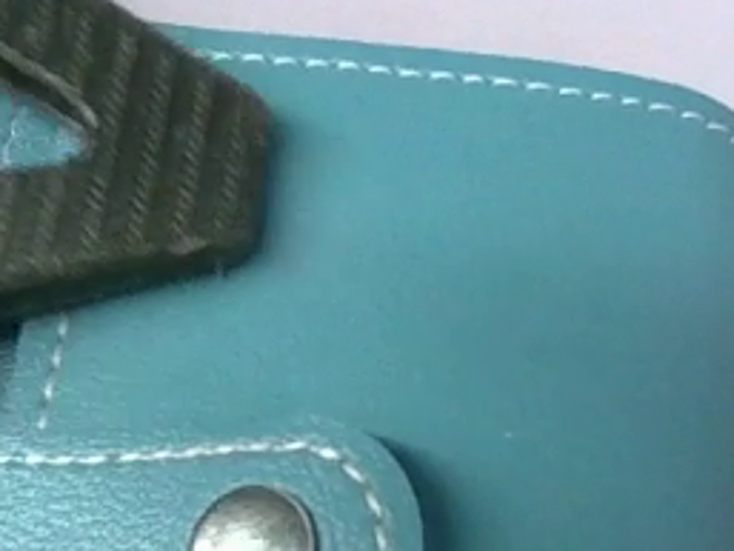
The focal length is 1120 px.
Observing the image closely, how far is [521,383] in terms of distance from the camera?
0.088 meters

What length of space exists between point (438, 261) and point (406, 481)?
0.068 ft

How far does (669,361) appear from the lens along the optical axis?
0.092m

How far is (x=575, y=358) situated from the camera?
0.293ft

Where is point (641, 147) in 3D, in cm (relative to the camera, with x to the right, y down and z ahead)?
(2.4, -1.1, 10.0)

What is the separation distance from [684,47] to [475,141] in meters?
0.575

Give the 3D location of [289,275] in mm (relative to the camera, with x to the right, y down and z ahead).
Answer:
(-6, 0, 90)

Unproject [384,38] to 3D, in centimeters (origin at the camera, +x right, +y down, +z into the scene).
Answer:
(1.0, -15.2, 74.1)

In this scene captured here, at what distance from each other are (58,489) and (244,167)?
0.098 feet

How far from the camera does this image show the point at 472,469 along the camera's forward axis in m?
0.084

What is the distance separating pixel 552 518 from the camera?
8.4 centimetres

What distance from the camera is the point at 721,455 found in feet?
0.301

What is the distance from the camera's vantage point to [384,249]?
0.300 feet

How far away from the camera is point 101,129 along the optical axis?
90 millimetres

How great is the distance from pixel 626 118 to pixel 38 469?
2.31 inches

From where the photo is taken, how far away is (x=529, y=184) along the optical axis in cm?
9.6
